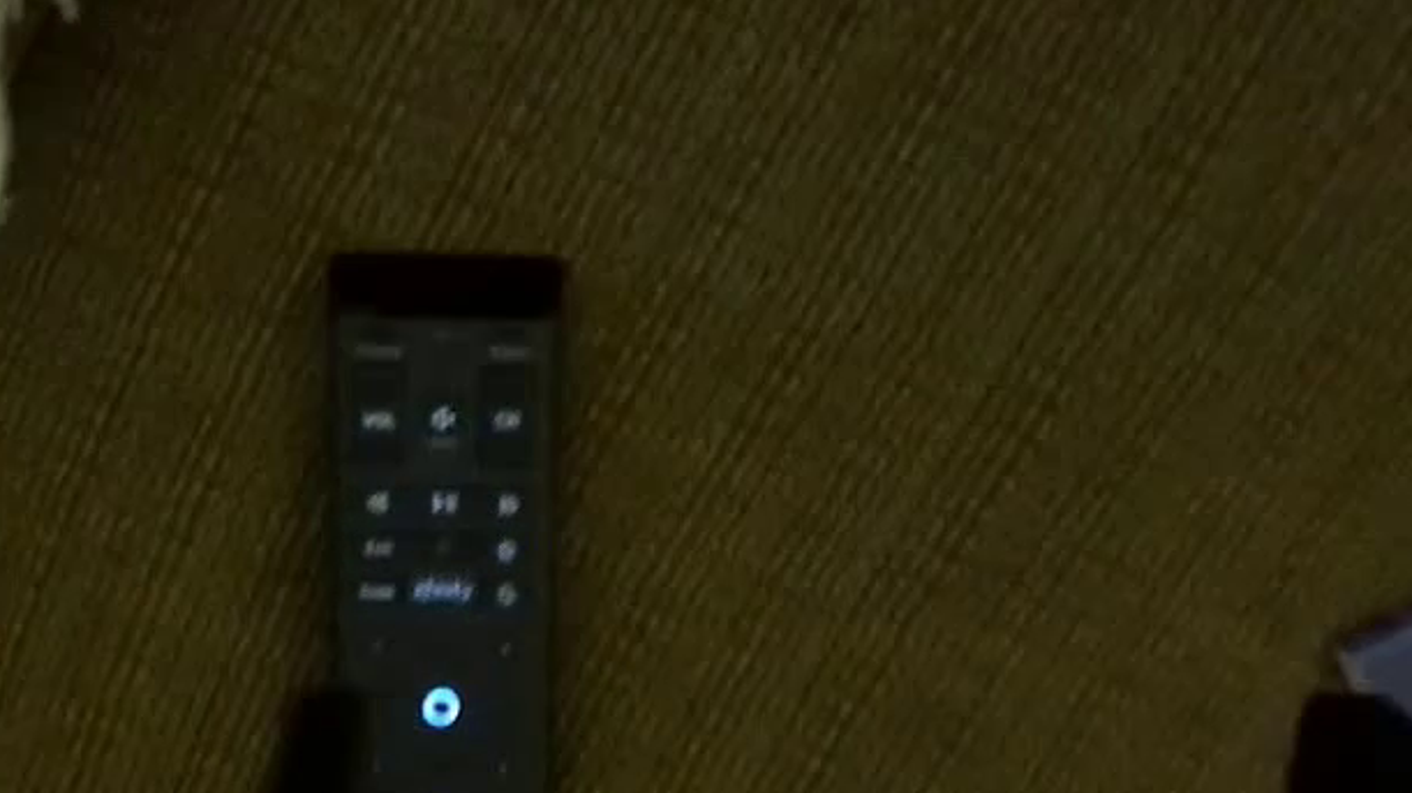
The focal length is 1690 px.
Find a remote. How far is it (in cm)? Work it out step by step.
Position in the image: (444, 636)
Edge pixels: (332, 628), (551, 632)
Apparent span = √((551 − 332)² + (632 − 628)²) = 219 px
Real span ≈ 4.5 cm
Distance = focal length × real span ÷ apparent span = 1690 × 4.5 ÷ 219 = 34.7 cm
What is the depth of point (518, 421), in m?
0.33
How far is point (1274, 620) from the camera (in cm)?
35.5
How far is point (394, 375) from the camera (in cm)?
32.8
